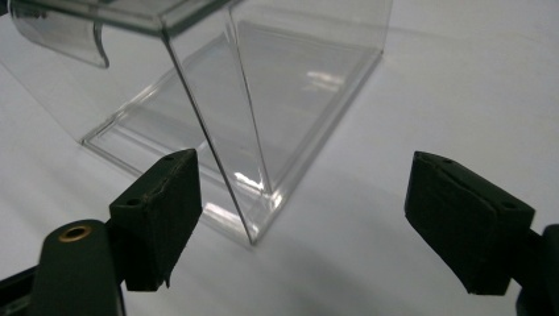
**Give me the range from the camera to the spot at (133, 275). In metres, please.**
About 0.068 m.

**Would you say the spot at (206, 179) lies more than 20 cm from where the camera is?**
No.

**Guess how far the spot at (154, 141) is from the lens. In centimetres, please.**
About 19.8 cm.

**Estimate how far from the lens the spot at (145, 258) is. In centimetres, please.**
About 6.6 cm.

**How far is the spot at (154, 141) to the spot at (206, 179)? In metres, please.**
About 0.054 m.

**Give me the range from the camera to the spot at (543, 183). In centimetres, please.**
About 15.1 cm.

